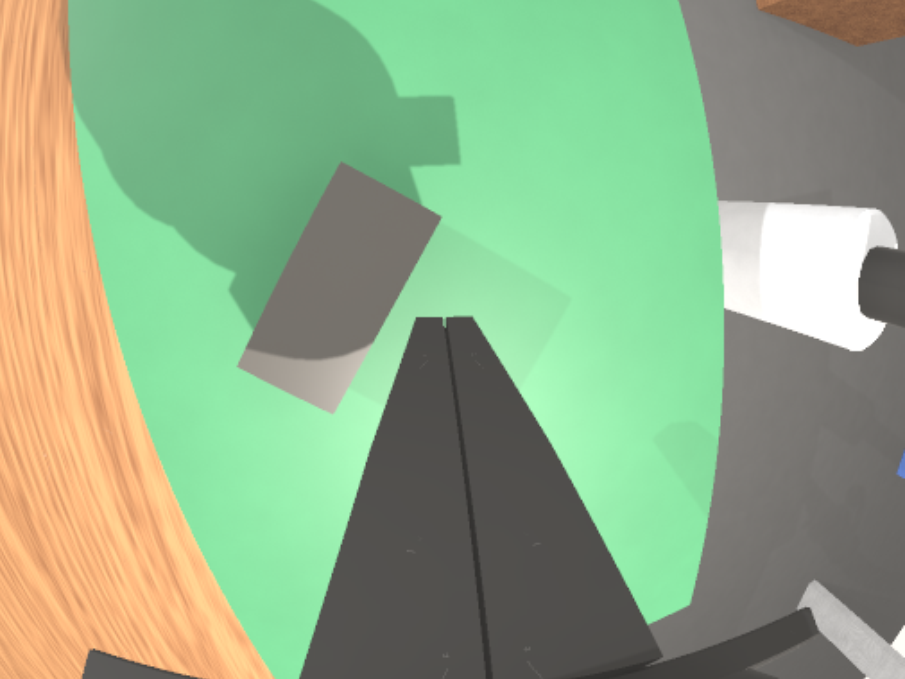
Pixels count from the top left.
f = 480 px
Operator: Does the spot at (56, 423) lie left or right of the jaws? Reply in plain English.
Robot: In this image, the spot at (56, 423) sits on the gripper's left.
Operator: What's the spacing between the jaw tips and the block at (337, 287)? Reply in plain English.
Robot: The block at (337, 287) sits 0.046 meters from the gripper's fingertips.
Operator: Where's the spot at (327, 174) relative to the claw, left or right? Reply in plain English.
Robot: Relative to the gripper, the spot at (327, 174) is on the left.
